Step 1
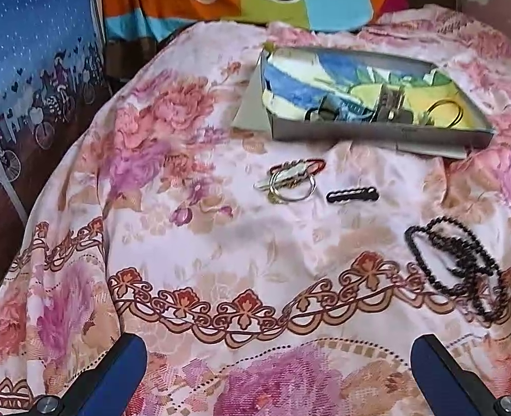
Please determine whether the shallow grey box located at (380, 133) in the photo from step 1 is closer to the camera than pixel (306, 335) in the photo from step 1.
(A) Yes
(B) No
(B)
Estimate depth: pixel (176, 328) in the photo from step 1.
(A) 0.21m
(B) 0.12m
(A)
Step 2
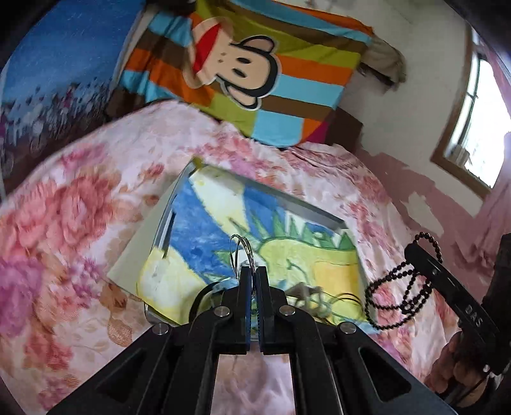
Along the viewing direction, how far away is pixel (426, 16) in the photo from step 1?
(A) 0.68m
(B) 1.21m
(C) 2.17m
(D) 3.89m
(B)
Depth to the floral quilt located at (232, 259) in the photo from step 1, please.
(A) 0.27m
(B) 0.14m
(A)
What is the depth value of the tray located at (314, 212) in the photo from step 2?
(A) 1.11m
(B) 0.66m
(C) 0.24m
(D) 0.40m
(D)
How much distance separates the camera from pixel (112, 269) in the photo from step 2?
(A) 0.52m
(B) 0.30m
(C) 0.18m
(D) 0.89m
(C)
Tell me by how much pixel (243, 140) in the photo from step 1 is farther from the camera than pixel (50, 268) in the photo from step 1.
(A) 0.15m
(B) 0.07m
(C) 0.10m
(A)
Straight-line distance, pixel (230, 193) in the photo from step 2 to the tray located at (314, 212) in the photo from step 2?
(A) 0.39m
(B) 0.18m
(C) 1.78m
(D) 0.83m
(B)
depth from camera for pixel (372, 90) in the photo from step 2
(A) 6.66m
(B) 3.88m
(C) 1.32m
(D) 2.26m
(C)
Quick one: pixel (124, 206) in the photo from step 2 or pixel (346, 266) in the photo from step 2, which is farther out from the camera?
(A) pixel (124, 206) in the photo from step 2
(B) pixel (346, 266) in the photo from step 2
(B)
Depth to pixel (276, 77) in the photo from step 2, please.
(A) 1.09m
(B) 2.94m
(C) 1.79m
(A)
